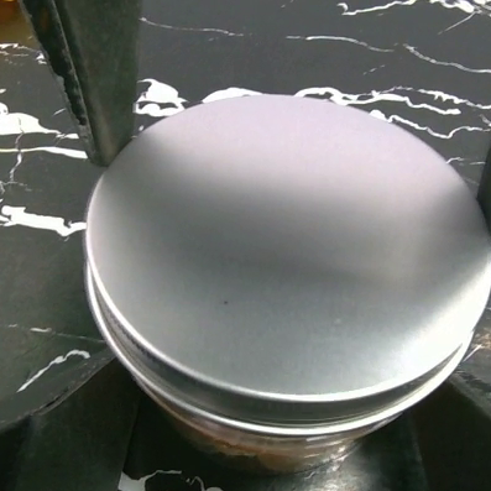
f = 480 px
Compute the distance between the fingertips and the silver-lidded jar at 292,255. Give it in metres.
Around 0.06 m

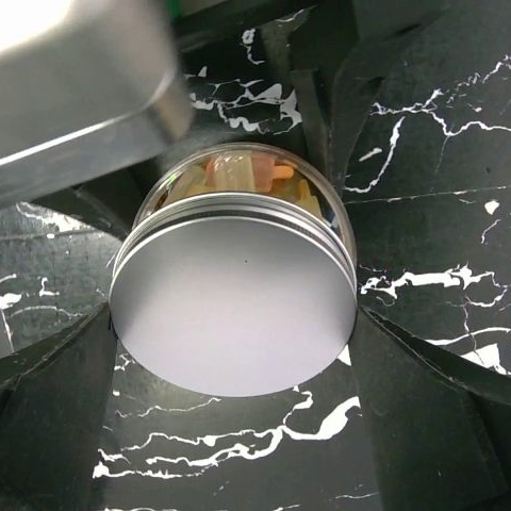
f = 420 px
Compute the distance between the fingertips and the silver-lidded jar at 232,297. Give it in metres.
Around 0.02 m

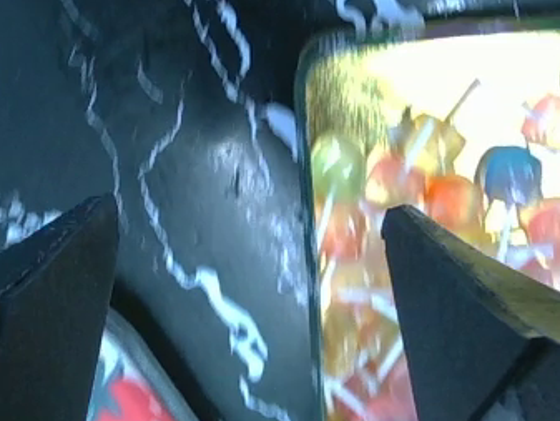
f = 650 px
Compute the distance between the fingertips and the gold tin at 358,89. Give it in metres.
Around 0.10 m

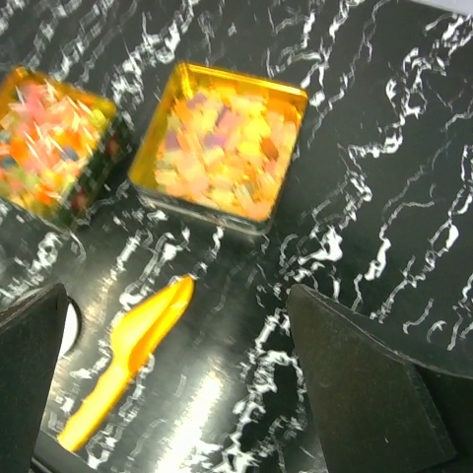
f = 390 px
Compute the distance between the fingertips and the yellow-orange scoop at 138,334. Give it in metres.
Around 0.26 m

